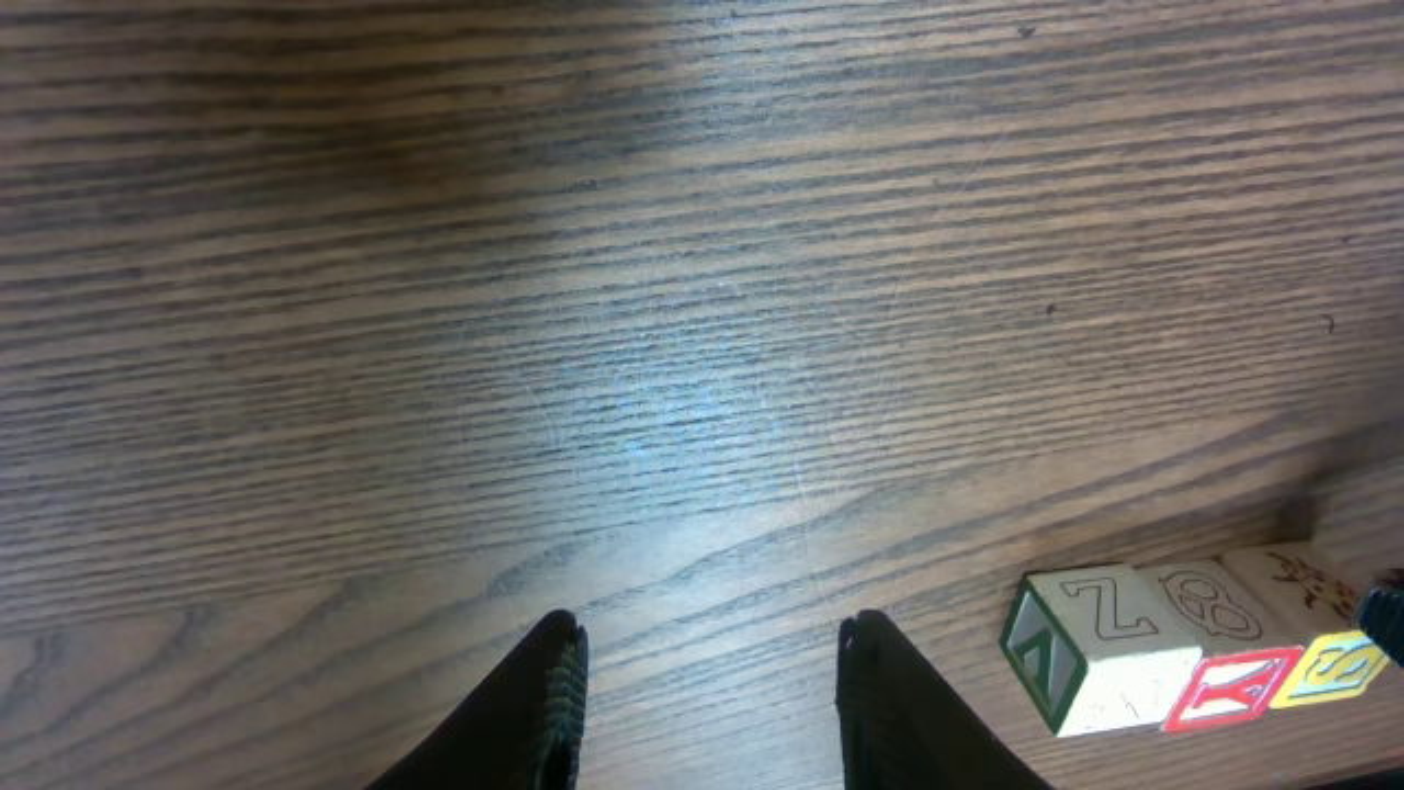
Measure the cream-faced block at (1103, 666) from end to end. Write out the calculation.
Real span ≈ 3.9 cm
Opposite edges: (1089, 568), (1112, 727)
Span in pixels = √((1112 − 1089)² + (727 − 568)²) = 161 px
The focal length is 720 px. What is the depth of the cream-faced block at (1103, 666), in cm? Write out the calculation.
Distance = focal length × real span ÷ span in pixels = 720 × 3.9 ÷ 161 = 17.4 cm
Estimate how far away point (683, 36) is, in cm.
11.0
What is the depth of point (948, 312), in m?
0.144
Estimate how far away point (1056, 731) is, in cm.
17.8
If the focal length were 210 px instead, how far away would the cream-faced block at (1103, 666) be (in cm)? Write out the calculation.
Distance = focal length × real span ÷ span in pixels = 210 × 3.9 ÷ 161 = 5.1 cm
